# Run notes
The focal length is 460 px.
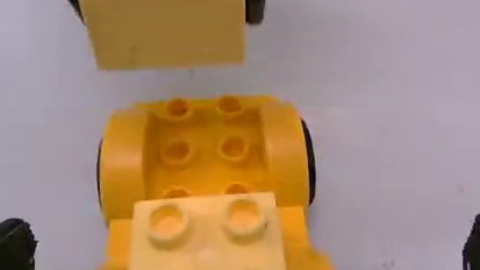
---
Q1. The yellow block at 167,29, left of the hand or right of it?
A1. left

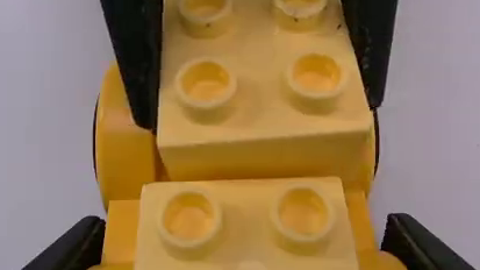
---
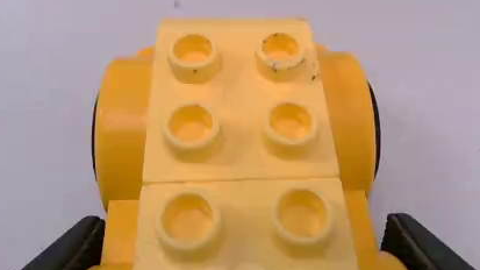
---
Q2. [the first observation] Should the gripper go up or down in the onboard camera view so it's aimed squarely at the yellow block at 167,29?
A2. up

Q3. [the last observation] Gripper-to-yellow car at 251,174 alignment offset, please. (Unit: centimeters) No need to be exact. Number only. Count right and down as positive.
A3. +0, -3

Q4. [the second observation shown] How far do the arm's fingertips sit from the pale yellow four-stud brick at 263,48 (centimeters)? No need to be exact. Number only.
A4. 4

